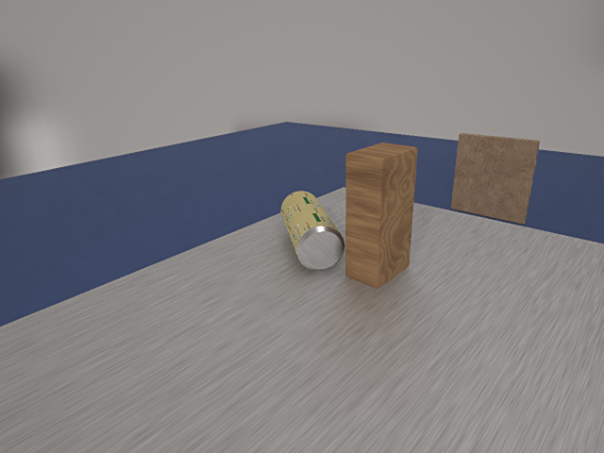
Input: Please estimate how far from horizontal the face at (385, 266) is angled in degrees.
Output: Around 90 degrees
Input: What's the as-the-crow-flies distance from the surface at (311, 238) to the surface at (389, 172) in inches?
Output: Around 4 in
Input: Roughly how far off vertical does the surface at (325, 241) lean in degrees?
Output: Around 0 degrees
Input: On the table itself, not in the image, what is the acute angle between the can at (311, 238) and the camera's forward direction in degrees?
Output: Around 10 degrees
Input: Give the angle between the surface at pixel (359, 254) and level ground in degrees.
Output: Around 90 degrees
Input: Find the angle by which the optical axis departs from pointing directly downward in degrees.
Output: Around 67 degrees
